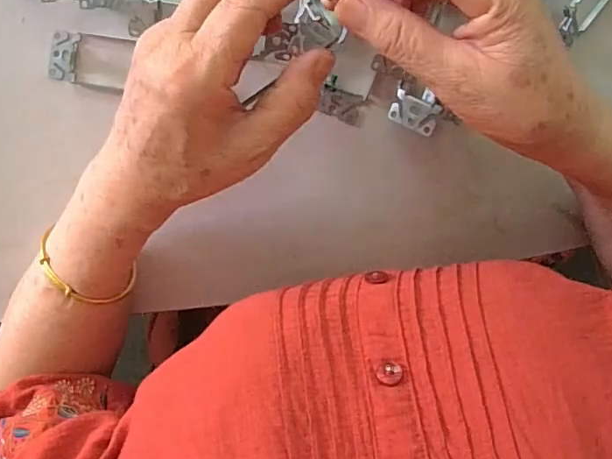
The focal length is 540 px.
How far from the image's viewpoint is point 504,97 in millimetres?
219

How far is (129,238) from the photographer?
27.9cm

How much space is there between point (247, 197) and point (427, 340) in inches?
6.34

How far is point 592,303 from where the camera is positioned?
0.257 meters

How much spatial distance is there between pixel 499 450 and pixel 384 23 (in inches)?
7.63

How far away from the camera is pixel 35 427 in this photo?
28.3cm

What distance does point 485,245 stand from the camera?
384mm

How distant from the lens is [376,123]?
352mm

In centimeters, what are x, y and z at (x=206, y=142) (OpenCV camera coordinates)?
(-4.6, -4.1, 24.6)

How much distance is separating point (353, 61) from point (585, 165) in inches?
6.51

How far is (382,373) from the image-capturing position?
0.250m

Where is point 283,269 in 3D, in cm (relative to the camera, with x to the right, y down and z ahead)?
(-1.5, 2.8, 37.7)

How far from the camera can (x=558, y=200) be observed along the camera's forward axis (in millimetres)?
378

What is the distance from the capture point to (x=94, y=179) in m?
0.274

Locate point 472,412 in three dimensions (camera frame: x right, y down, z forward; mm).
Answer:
(78, 84, 229)
